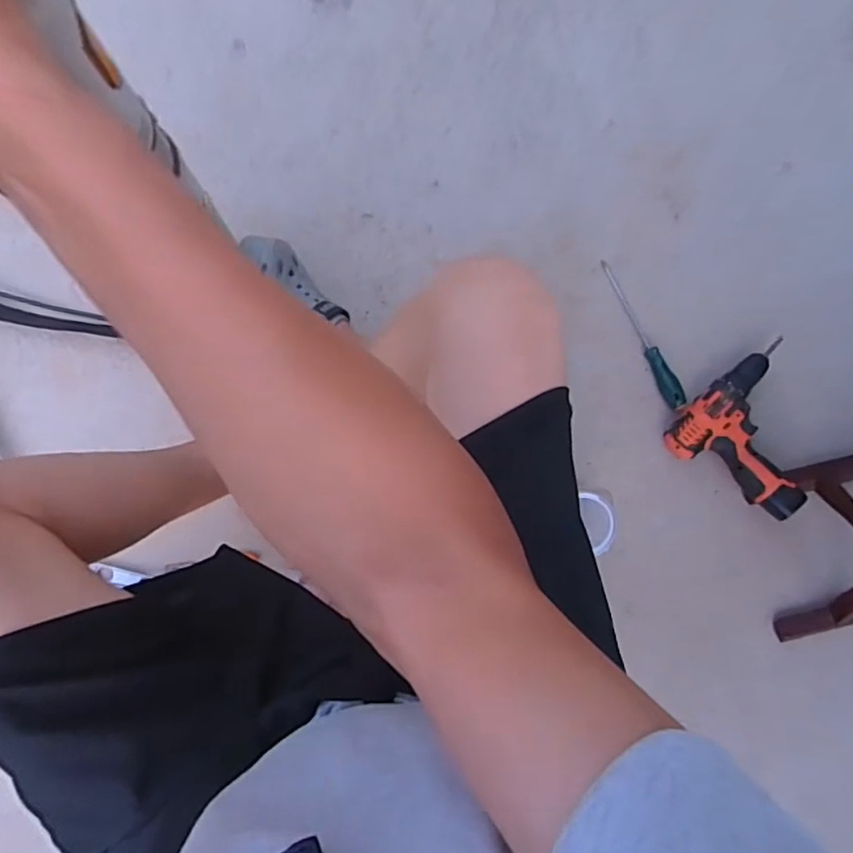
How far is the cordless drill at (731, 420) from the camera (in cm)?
88.2
